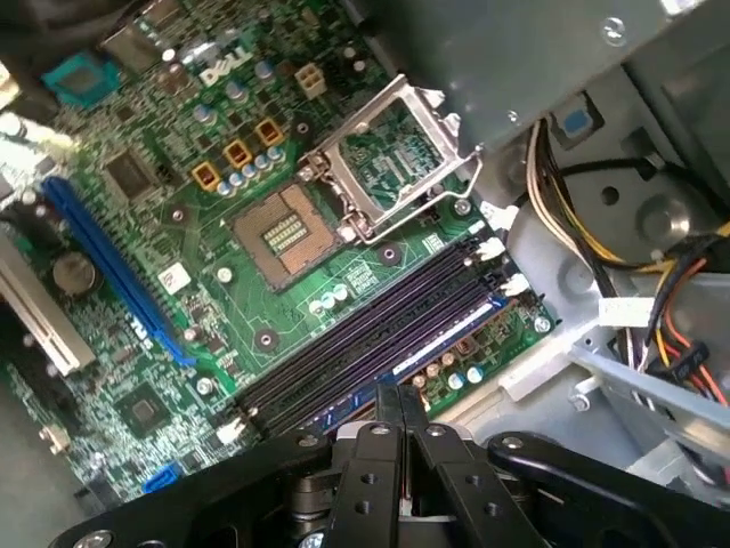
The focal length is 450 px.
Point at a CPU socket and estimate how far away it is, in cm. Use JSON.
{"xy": [280, 234], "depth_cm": 22.2}
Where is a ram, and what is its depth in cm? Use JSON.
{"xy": [451, 333], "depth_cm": 20.4}
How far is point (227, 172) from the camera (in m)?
0.220
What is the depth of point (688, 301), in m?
0.197
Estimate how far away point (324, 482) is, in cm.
10.7
